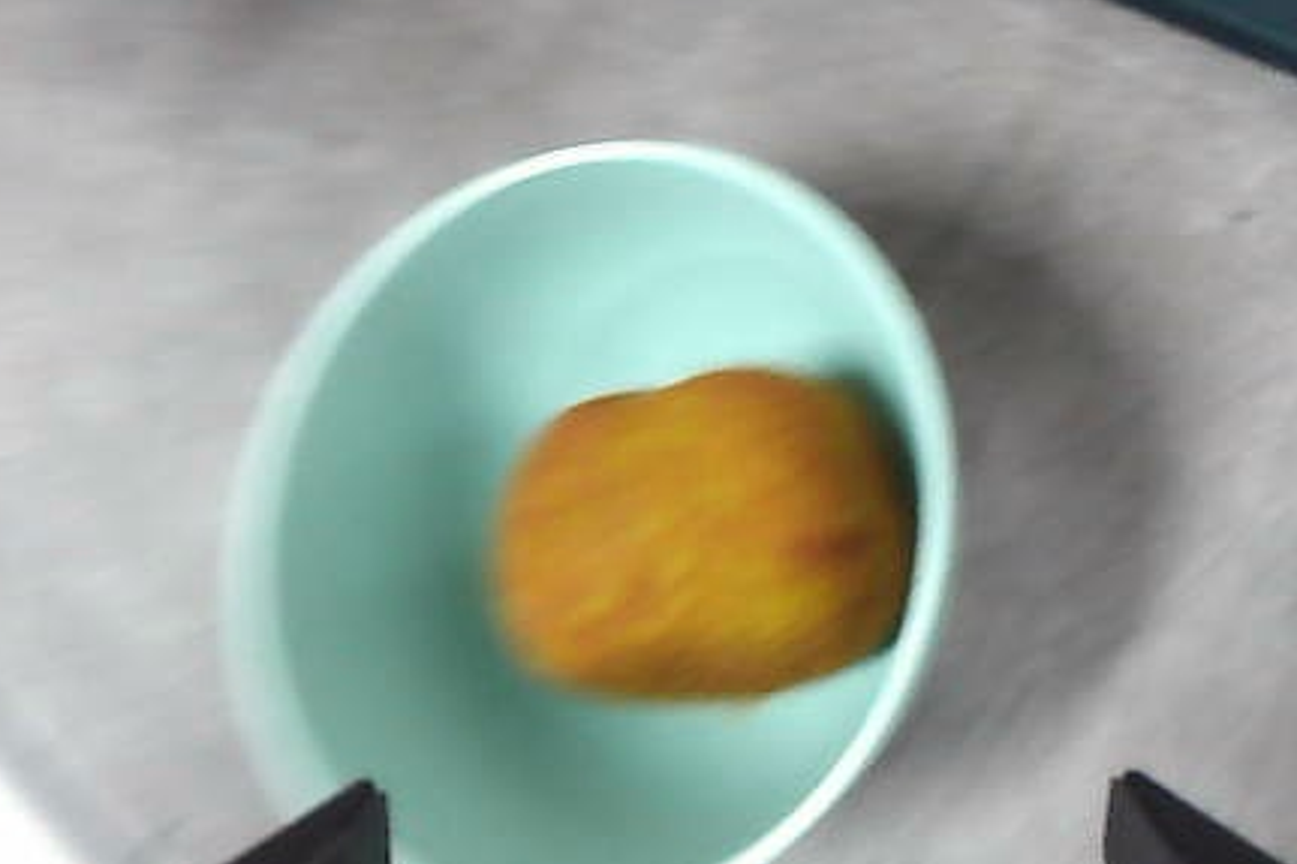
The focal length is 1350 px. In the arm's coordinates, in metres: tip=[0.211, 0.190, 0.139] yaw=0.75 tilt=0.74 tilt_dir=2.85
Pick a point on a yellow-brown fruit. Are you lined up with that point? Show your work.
Yellow-brown fruit: pixel (708, 534)
Spot straight below the gripper: (1040, 834)
Error right in the picture ≈ -0.037 m
Error up in the picture ≈ 0.044 m
Picture right, in the arm's axes = (cos(yaw), sin(yaw)) = (cos(0.75), sin(0.75)) = (0.732, 0.682)
Picture up, in the arm's axes = (-sin(yaw), cos(yaw)) = (-0.682, 0.732)
Move = error right × picture right + error up × picture up = -0.037 × (0.732, 0.682) + 0.044 × (-0.682, 0.732) = (-0.057, 0.007) m
Goal = tip + move = (0.211, 0.190) + (-0.057, 0.007) = (0.154, 0.197) m
Distance to move = √((-0.057)² + 0.007²) = 0.057 m
Lined up (within 0.02 m)? 0.057 ≥ 0.02, so no
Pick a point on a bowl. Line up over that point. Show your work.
Bowl: pixel (377, 561)
Spot straight below the gripper: (1040, 834)
Error right in the picture ≈ -0.103 m
Error up in the picture ≈ 0.045 m
Picture right, in the arm's axes = (cos(yaw), sin(yaw)) = (cos(0.75), sin(0.75)) = (0.732, 0.682)
Picture up, in the arm's axes = (-sin(yaw), cos(yaw)) = (-0.682, 0.732)
Move = error right × picture right + error up × picture up = -0.103 × (0.732, 0.682) + 0.045 × (-0.682, 0.732) = (-0.106, -0.037) m
Goal = tip + move = (0.211, 0.190) + (-0.106, -0.037) = (0.105, 0.153) m
Distance to move = √((-0.106)² + (-0.037)²) = 0.112 m
Lined up already (within 0.02 m)? 0.112 ≥ 0.02, so no
